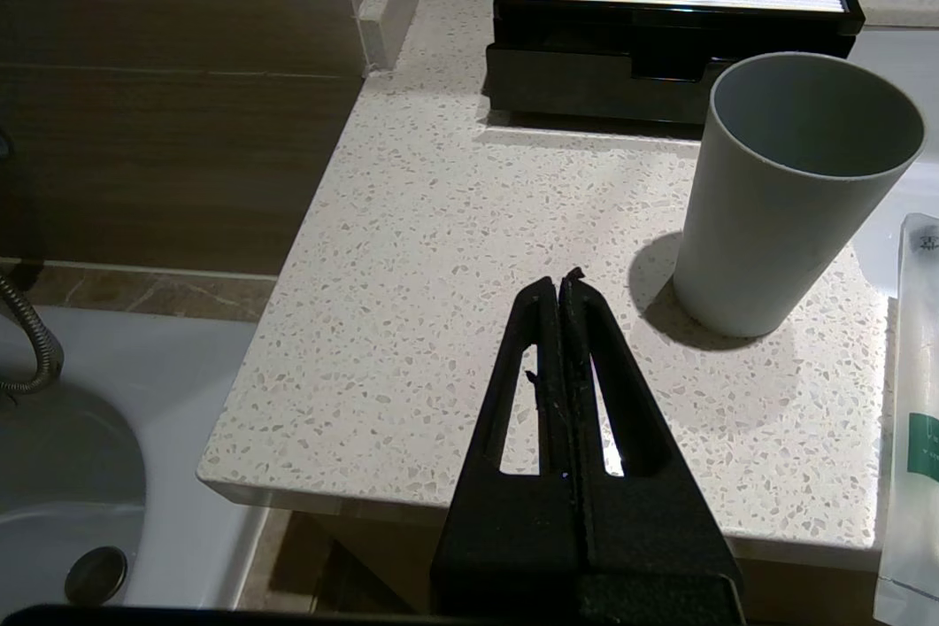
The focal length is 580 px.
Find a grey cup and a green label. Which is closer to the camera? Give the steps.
Grey cup: pixel (785, 186), depth ≈ 21.4 cm
Green label: pixel (935, 417), depth ≈ 24.3 cm
Comparison: 21.4 < 24.3
Closer to the camera: grey cup
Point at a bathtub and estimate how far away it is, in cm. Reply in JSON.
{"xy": [41, 496], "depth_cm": 57.0}
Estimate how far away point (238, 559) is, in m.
0.454
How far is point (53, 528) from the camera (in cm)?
55.9
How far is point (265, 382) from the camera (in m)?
0.283
